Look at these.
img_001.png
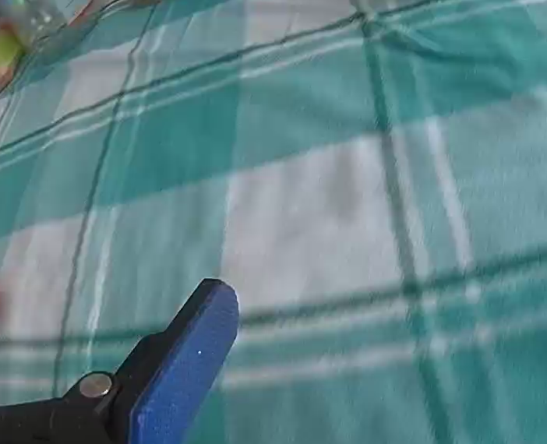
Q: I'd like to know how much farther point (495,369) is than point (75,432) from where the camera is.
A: Depth-wise, point (495,369) exceeds point (75,432) by 6.8cm.
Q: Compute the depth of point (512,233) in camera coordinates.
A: In camera coordinates, point (512,233) has a depth of 16.0cm.
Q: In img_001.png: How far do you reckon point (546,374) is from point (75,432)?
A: The straight-line distance between point (546,374) and point (75,432) is 13.5cm.
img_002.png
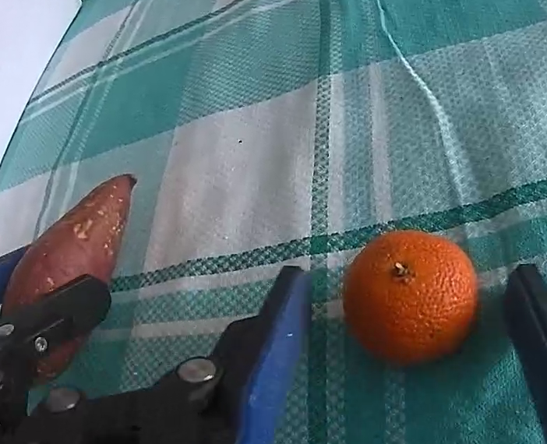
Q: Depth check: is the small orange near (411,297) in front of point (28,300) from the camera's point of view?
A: yes
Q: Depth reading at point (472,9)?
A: Point (472,9) sits 17.7cm from the camera.
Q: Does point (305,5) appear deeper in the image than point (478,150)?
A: yes
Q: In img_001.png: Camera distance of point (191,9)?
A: The camera depth at point (191,9) is 35.4cm.
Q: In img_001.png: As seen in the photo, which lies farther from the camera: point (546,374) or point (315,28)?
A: Given point (546,374) and point (315,28), the farther one from the lens is point (315,28).
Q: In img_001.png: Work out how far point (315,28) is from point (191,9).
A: Point (191,9) lies at a distance from point (315,28) of about 13.3cm.
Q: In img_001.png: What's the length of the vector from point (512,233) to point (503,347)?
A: Point (512,233) and point (503,347) sit about 4.4cm from each other.
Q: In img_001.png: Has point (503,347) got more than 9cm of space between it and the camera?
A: yes
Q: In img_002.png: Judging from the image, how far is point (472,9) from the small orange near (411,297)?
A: The distance separating point (472,9) and the small orange near (411,297) is roughly 13.9cm.
